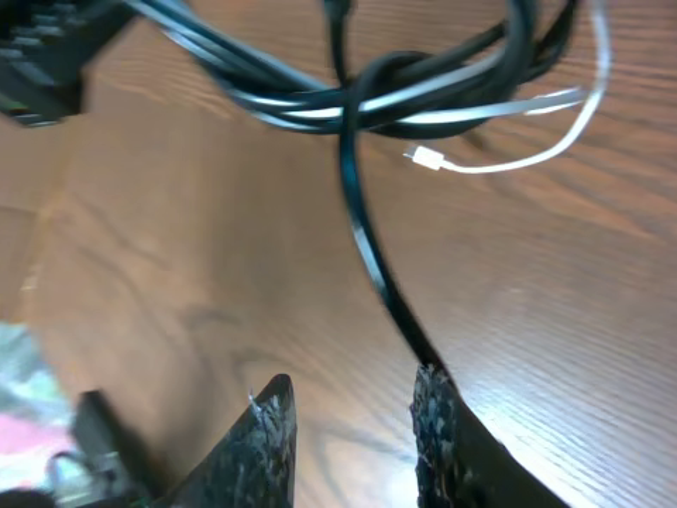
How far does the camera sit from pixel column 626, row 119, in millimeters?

254

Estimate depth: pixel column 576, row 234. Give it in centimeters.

26

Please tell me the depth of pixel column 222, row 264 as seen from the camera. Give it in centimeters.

47

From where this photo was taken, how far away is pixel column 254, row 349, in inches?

17

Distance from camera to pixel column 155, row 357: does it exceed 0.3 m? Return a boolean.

True

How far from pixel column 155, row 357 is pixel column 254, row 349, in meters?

0.17

